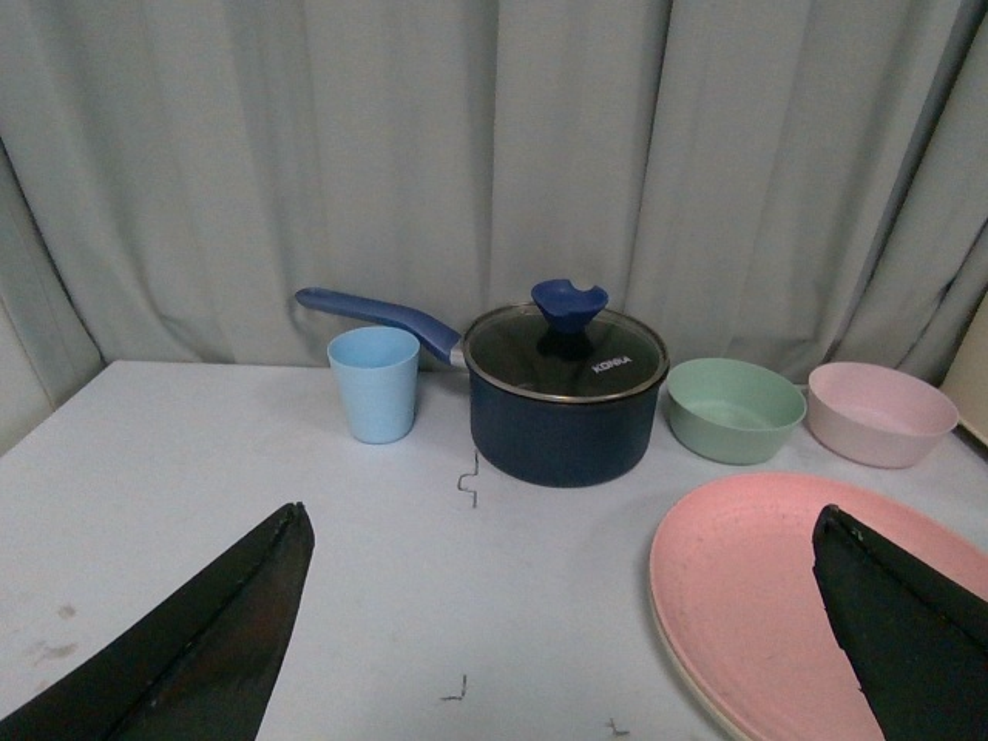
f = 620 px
Which way should you move, and how far in each direction, so you point directly at the pink plate seen at (735, 595)? Use centimeters. Reply in plain English. -> The horizontal and vertical correction to target the pink plate seen at (735, 595) is 14.9 cm right and 25.1 cm down.
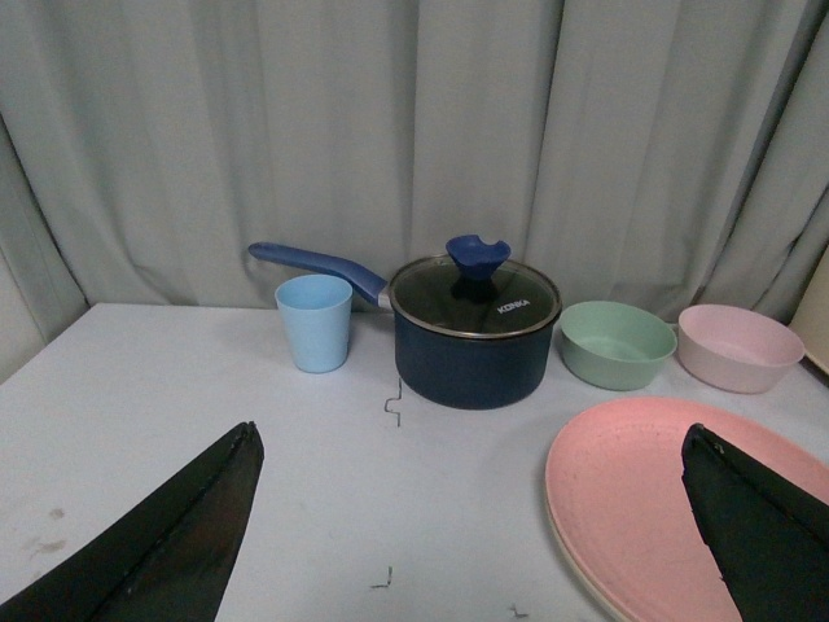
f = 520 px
Which way should you move, and how far in each direction, so you point directly at the pink plate seen at (619, 508)? Use centimeters. Reply in plain English. -> The horizontal and vertical correction to target the pink plate seen at (619, 508) is 14.8 cm right and 25.1 cm down.
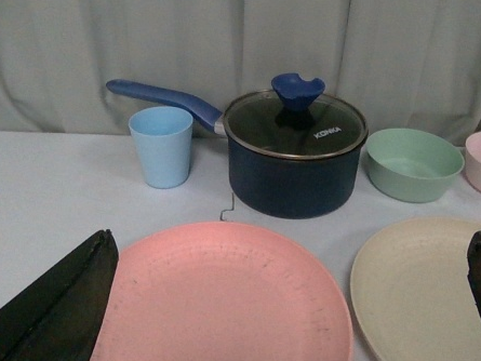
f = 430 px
Which way should you move, and how far in each direction, so you point directly at the pink plate seen at (224, 307)? Use centimeters. Reply in plain English. -> The horizontal and vertical correction to target the pink plate seen at (224, 307) is 2.6 cm left and 25.5 cm down.
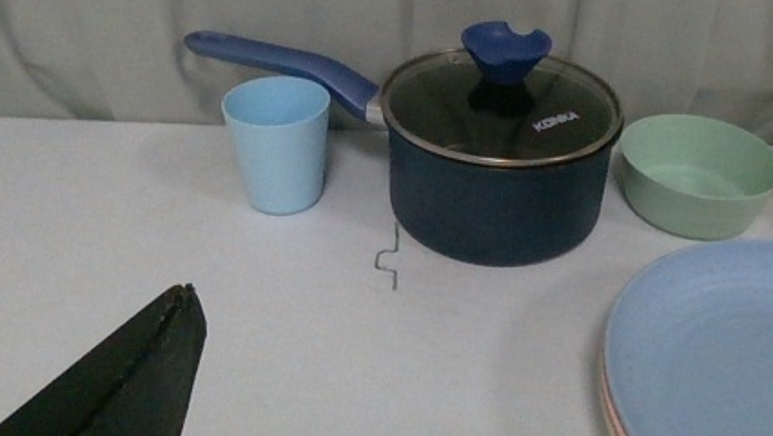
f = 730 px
Which way should you move, and how far in each direction, so you point directly at the blue plate seen at (697, 347)? Use centimeters. Reply in plain English. -> The horizontal and vertical correction to target the blue plate seen at (697, 347) is 15.7 cm right and 24.9 cm down.
